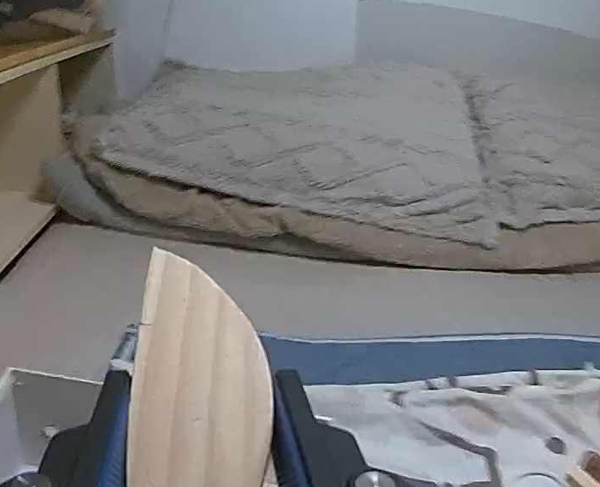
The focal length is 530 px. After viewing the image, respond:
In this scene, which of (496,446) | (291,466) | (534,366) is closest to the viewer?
(291,466)

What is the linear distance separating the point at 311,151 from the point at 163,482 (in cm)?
81.7

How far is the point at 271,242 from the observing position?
0.86m

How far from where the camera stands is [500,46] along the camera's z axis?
44.41 inches

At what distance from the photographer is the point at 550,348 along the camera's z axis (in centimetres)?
66.1

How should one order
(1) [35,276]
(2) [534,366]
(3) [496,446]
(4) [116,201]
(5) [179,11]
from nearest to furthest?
1. (3) [496,446]
2. (2) [534,366]
3. (1) [35,276]
4. (4) [116,201]
5. (5) [179,11]

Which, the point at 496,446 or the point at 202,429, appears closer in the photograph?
the point at 202,429

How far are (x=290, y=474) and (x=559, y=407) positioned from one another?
545 mm

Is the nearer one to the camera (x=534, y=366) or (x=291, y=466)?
(x=291, y=466)

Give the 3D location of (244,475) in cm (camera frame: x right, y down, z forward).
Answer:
(-1.0, 4.7, 9.9)

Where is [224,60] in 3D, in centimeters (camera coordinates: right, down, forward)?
(-16.2, -41.9, 114.2)

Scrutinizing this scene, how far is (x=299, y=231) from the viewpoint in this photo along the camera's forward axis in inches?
33.37

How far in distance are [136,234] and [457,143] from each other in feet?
1.98

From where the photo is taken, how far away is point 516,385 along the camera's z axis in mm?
547

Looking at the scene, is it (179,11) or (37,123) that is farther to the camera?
(179,11)

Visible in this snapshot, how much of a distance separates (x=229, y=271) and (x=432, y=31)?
0.75 meters

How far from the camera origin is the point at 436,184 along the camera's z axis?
885mm

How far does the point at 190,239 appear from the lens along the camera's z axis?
0.86m

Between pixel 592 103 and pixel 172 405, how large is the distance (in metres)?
1.20

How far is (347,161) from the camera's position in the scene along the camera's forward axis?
2.906ft

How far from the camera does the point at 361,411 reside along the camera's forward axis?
1.687ft

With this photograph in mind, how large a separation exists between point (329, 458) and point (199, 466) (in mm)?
27

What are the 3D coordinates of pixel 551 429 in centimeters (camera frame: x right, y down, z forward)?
(28.9, 19.9, 51.2)
